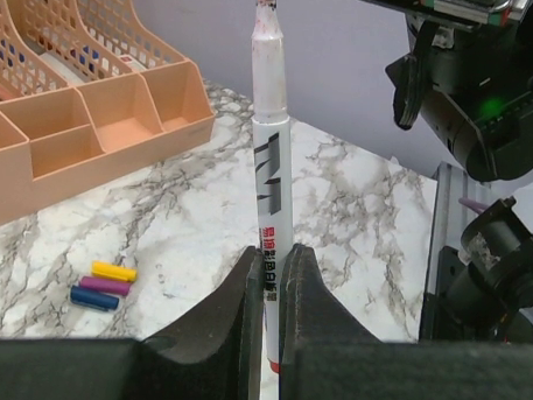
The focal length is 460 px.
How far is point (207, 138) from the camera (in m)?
0.616
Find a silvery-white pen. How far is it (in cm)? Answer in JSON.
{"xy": [273, 160], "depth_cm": 12.2}
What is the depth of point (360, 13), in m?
0.652
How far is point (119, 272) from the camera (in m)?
0.422
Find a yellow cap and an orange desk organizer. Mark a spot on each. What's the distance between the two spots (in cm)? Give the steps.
Yellow cap: pixel (102, 269), depth ≈ 41.9 cm
Orange desk organizer: pixel (0, 160), depth ≈ 38.6 cm
Difference in the image plane ≈ 12.2 cm
Depth difference = 41.9 - 38.6 = 3.3 cm
Distance = √(difference in the image plane² + depth difference²) = √(12.2² + 3.3²) = 12.6 cm
